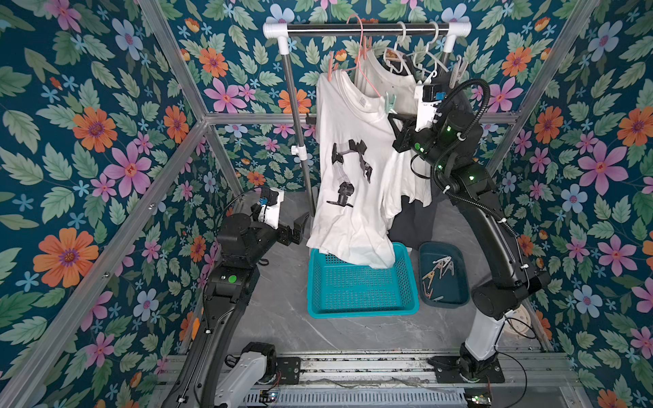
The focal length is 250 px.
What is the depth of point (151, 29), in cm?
71.5
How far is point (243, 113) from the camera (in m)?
0.939
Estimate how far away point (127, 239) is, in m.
0.601
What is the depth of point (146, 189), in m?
0.703
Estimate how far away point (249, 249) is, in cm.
51.4
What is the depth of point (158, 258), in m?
0.757
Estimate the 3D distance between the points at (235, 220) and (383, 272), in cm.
62.7
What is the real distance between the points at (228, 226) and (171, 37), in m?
0.690
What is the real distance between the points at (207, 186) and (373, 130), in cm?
72.8
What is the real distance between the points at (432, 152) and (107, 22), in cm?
82.2
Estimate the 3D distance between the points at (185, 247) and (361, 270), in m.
0.640
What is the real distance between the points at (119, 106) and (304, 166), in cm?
49.3
